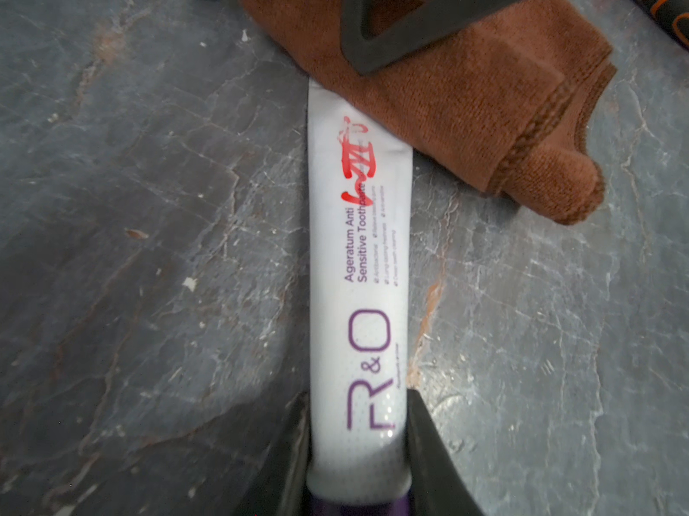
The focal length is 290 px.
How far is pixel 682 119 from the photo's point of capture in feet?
0.650

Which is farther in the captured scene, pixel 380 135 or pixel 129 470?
pixel 380 135

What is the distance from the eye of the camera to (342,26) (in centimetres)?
11.2

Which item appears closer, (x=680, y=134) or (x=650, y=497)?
(x=650, y=497)

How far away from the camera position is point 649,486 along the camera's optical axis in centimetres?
11.6

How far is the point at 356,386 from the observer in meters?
0.080

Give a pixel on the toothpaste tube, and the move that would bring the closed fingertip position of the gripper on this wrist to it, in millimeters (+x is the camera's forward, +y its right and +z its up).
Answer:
(358, 267), offset (-1, 1, 46)

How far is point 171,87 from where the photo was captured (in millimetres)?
121

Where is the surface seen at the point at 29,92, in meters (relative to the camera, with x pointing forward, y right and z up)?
(0.109, -0.116, 0.057)

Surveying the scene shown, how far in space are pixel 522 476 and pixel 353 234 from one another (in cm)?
10.6

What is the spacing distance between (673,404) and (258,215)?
20.4 cm

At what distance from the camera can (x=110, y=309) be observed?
96 mm

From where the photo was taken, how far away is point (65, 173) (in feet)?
0.343

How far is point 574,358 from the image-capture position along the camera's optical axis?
12.5 centimetres

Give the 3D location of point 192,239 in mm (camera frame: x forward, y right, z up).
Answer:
(107, -55, 6)

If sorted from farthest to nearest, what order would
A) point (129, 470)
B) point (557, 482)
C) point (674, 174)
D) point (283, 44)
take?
1. point (674, 174)
2. point (283, 44)
3. point (557, 482)
4. point (129, 470)

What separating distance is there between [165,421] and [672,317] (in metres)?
0.232

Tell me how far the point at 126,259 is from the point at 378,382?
0.299 ft
